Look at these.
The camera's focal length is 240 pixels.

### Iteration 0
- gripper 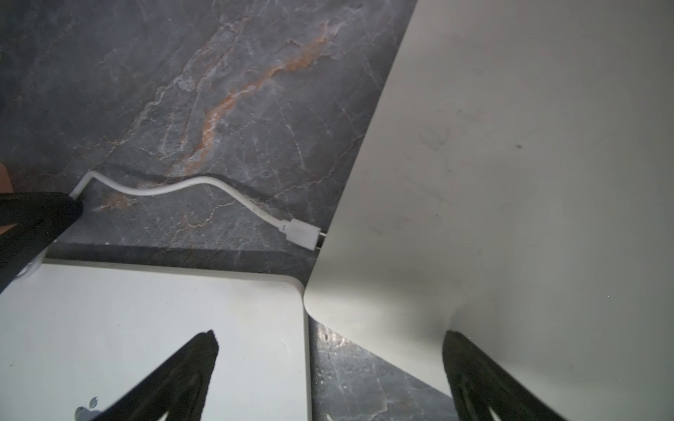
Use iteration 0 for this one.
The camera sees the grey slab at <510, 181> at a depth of 9 cm.
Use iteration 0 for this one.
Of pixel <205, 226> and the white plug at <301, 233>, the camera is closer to the white plug at <301, 233>.

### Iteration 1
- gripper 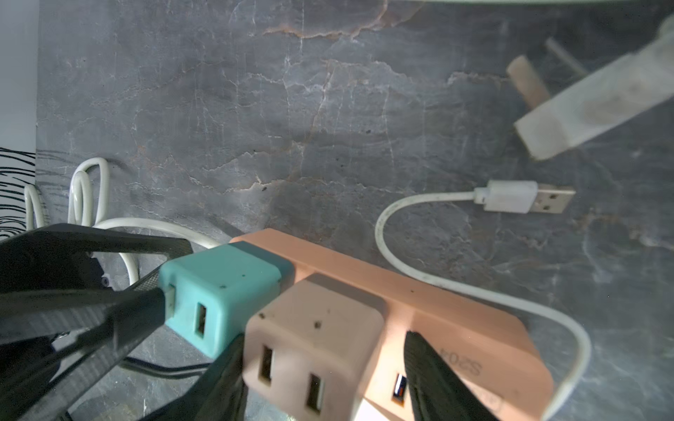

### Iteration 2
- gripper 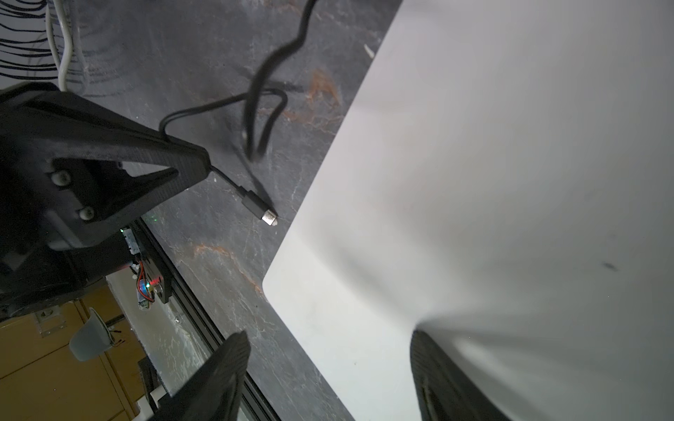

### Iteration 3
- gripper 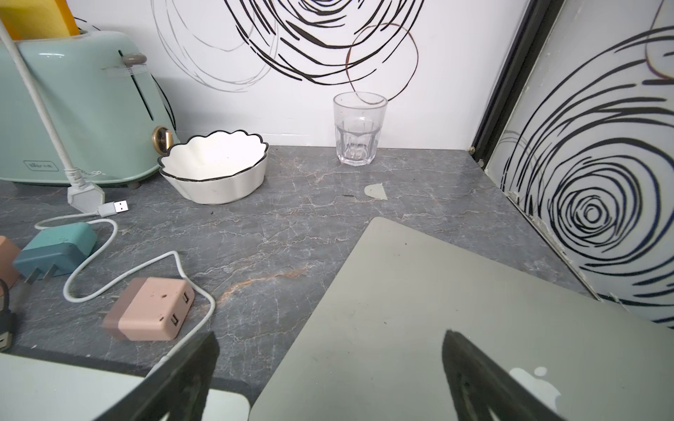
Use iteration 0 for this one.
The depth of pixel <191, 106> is 13 cm.
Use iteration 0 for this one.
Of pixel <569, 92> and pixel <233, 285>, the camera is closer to pixel <569, 92>.
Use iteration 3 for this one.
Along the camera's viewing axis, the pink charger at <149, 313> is 18 cm out.
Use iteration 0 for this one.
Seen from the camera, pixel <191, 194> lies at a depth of 14 cm.
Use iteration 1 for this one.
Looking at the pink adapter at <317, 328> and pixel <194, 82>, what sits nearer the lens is the pink adapter at <317, 328>.
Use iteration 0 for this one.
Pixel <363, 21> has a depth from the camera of 11 cm.
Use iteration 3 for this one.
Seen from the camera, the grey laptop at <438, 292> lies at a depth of 21 cm.
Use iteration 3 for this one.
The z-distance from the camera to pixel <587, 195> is 29 cm.
